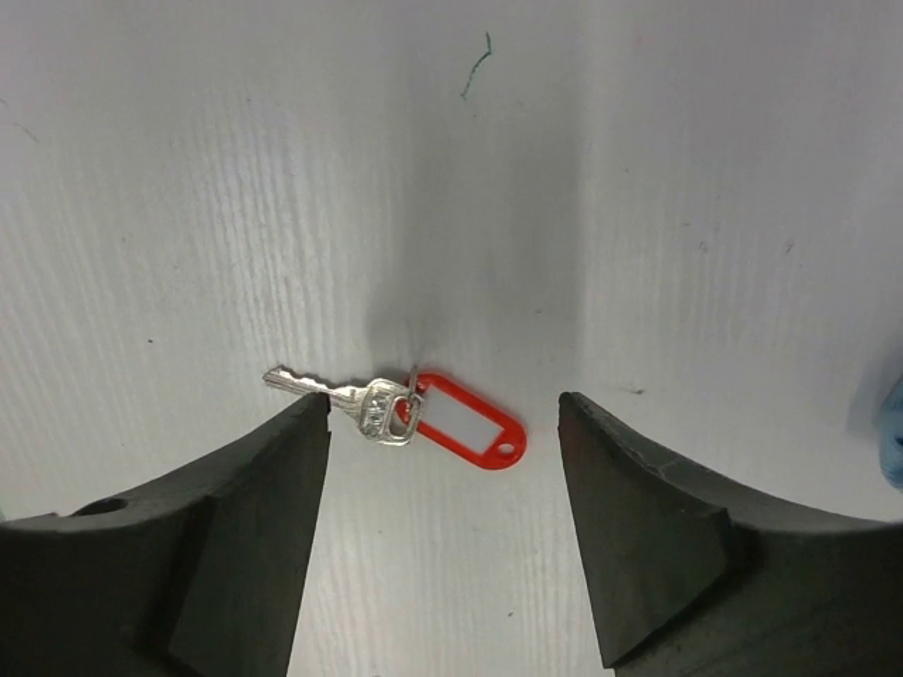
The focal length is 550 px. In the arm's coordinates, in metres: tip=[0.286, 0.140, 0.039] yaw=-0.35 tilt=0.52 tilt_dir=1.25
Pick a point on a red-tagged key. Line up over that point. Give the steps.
Red-tagged key: pixel (459, 419)
Spot straight below the gripper: (446, 358)
Error right in the picture ~ 0.004 m
Error up in the picture ~ -0.023 m
Picture right, in the arm's axes = (cos(yaw), sin(yaw)) = (cos(-0.35), sin(-0.35)) = (0.939, -0.343)
Picture up, in the arm's axes = (-sin(yaw), cos(yaw)) = (0.343, 0.939)
Move = error right * picture right + error up * picture up = 0.004 * (0.939, -0.343) + (-0.023) * (0.343, 0.939) = (-0.004, -0.023) m
New position = tip + move = (0.286, 0.140) + (-0.004, -0.023) = (0.282, 0.117) m
Length of the move = sqrt((-0.004)**2 + (-0.023)**2) = 0.023 m
Lined up before the move (within 0.02 m)? 0.023 >= 0.02, so no
